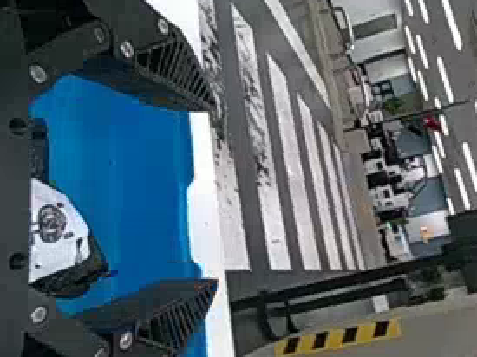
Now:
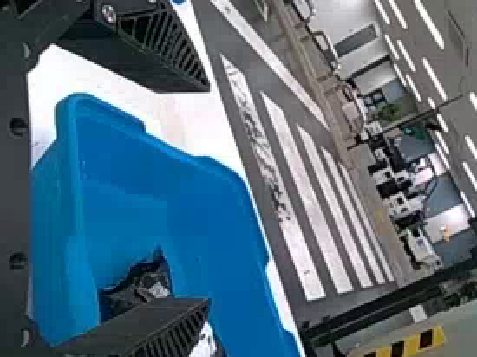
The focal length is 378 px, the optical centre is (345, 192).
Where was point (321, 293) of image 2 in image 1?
[287, 266]
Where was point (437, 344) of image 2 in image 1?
[391, 335]
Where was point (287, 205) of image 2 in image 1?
[270, 170]
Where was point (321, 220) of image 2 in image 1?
[302, 193]
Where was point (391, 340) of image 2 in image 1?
[346, 324]
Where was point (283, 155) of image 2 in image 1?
[277, 121]
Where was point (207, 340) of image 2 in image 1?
[80, 241]
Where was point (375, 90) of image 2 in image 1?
[384, 81]
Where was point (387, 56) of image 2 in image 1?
[403, 48]
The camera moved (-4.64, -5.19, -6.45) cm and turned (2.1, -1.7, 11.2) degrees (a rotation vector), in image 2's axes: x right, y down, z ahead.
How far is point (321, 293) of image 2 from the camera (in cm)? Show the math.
Same point in image 1: (287, 266)
Lens distortion: small
Corrected for the turn = (287, 266) rotated by (-2.1, 1.7, -11.2) degrees = (315, 289)
Disparity in x = 315 - 321 = -6 px, too small to triangulate
Depth ~ 300.1 cm
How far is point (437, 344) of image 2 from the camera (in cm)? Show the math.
Same point in image 1: (391, 335)
Lens distortion: small
Corrected for the turn = (391, 335) rotated by (-2.1, 1.7, -11.2) degrees = (432, 339)
Disparity in x = 432 - 437 = -5 px, too small to triangulate
Depth ~ 224.9 cm
